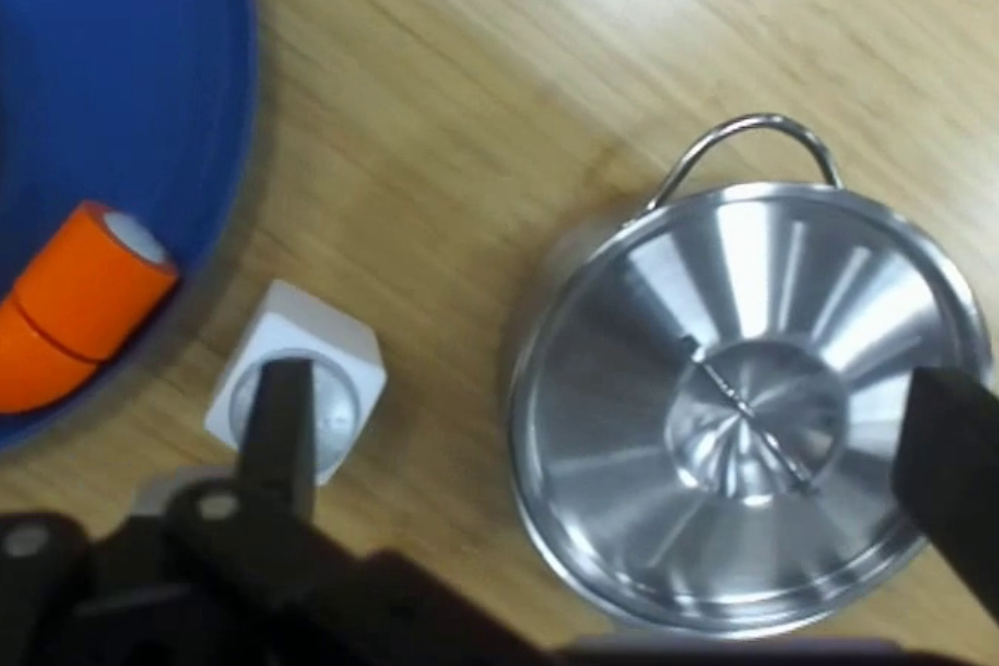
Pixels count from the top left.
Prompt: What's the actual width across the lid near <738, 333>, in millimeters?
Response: 126 millimeters.

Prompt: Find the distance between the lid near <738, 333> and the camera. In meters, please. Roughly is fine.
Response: 0.27 meters.

